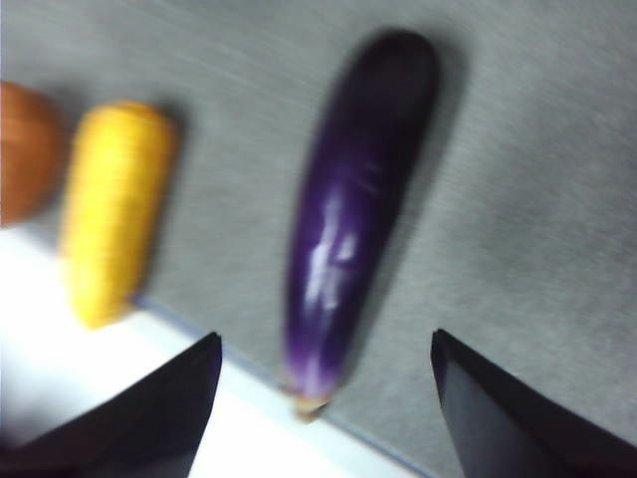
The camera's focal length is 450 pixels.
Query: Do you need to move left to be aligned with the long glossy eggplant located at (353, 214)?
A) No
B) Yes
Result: A)
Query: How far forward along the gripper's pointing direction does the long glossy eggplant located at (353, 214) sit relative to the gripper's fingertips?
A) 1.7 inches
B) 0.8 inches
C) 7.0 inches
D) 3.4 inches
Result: D)
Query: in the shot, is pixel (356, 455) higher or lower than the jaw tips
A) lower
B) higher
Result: A)
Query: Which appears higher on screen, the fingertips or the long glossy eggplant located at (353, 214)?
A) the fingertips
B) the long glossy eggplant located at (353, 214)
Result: B)
